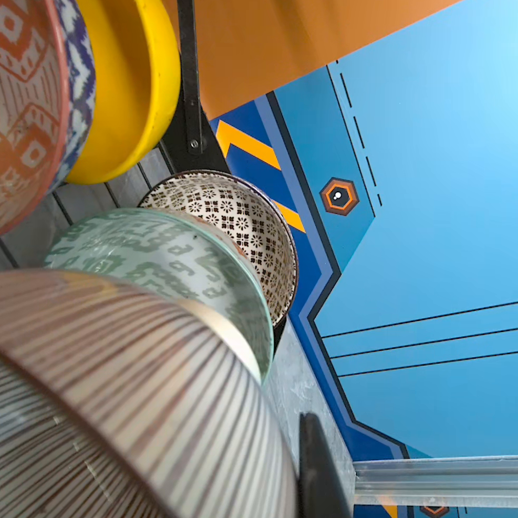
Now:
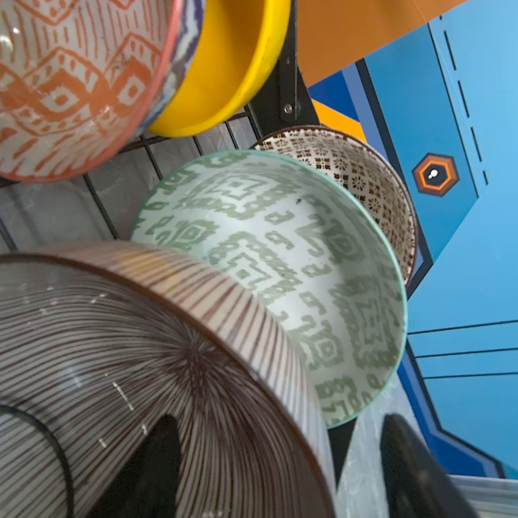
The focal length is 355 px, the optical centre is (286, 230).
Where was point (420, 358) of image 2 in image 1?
[334, 358]
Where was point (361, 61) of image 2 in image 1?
[271, 93]
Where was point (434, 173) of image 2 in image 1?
[338, 195]
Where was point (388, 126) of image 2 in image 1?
[297, 152]
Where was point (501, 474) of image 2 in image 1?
[406, 455]
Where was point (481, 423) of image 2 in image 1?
[389, 411]
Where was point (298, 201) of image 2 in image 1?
[195, 237]
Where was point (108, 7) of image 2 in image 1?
[8, 79]
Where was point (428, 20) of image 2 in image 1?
[326, 62]
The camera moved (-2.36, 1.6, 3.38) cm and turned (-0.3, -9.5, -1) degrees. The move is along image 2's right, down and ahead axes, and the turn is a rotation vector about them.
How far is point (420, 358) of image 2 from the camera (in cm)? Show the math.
In image 1: (334, 358)
Lens distortion: small, but non-square pixels can throw off triangulation
Estimated depth ≈ 47.7 cm
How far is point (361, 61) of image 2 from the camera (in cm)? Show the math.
In image 1: (271, 93)
Lens distortion: small, but non-square pixels can throw off triangulation
Estimated depth ≈ 35.9 cm
